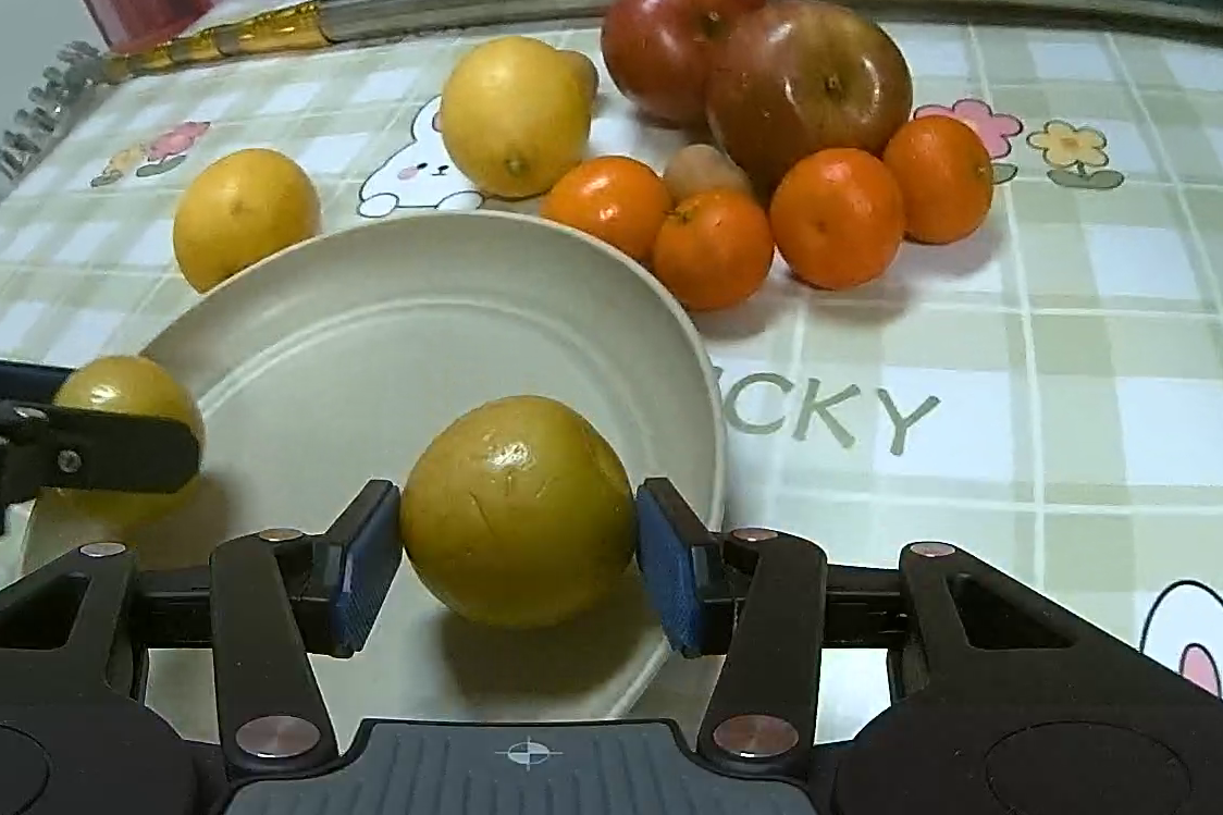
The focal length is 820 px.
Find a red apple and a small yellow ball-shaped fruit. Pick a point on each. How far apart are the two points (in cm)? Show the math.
Red apple: pixel (662, 36), depth ≈ 27.5 cm
Small yellow ball-shaped fruit: pixel (516, 105), depth ≈ 26.7 cm
Difference across the image ≈ 5.9 cm
Depth difference = 27.5 - 26.7 = 0.8 cm
Straight-line distance = √(difference across the image² + depth difference²) = √(5.9² + 0.8²) = 6.0 cm
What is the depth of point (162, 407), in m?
0.195
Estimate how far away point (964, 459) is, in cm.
17.5
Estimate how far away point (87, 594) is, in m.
0.076
